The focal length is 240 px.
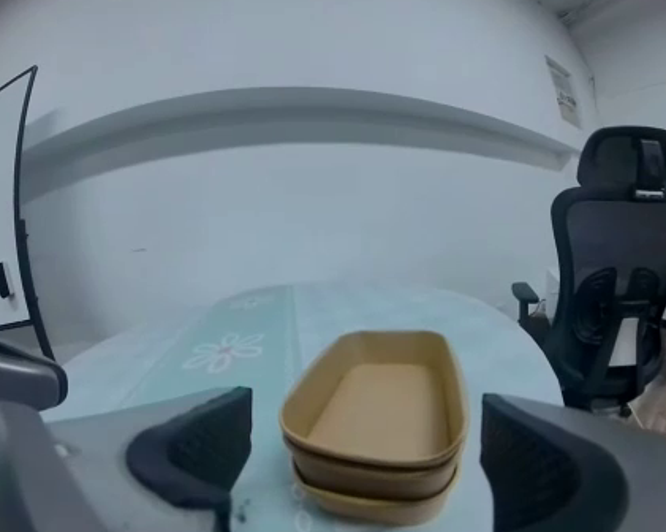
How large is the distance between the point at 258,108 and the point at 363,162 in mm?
501

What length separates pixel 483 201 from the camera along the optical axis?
1.182 metres

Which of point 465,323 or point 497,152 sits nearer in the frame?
point 465,323

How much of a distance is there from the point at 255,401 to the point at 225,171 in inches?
35.20

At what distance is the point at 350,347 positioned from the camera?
18.7 centimetres

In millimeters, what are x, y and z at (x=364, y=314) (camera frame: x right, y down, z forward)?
(71, 111, 533)

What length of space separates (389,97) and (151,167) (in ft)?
3.338

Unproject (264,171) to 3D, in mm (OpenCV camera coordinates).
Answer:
(-280, -381, 931)

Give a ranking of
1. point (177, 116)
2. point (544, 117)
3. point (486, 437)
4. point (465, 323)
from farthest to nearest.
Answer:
point (544, 117)
point (177, 116)
point (465, 323)
point (486, 437)

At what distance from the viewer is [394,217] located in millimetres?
1071

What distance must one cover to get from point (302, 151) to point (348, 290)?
24.31 inches

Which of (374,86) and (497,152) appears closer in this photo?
(374,86)

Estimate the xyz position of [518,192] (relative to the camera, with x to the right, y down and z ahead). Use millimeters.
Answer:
(1186, -494, 1245)

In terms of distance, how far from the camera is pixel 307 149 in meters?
0.959

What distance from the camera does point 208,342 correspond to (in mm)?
474

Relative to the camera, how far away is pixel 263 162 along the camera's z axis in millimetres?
925

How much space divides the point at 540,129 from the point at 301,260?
167.2 centimetres

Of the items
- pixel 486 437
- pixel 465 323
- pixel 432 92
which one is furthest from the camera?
pixel 432 92

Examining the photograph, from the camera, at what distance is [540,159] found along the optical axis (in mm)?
1295

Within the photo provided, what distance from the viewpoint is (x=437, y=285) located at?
45.55 inches

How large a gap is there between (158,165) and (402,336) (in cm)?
110.1

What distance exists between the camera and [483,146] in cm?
116.3

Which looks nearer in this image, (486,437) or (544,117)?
(486,437)
